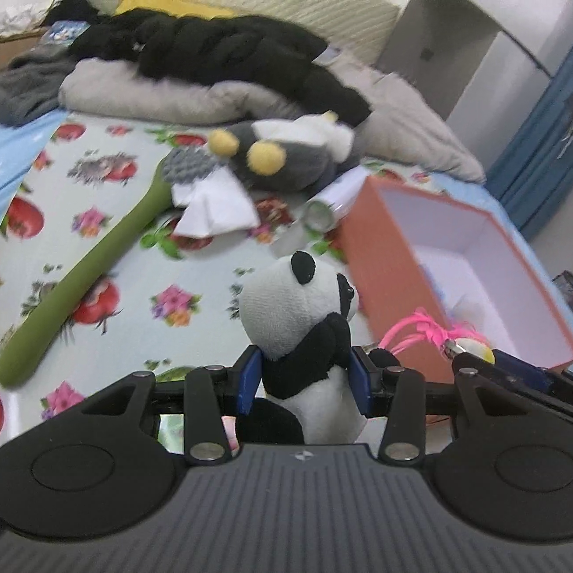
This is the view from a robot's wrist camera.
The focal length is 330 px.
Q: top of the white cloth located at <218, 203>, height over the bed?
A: 0.05 m.
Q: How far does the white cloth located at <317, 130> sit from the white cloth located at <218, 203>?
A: 0.26 m.
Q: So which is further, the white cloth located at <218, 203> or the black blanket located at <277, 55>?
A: The black blanket.
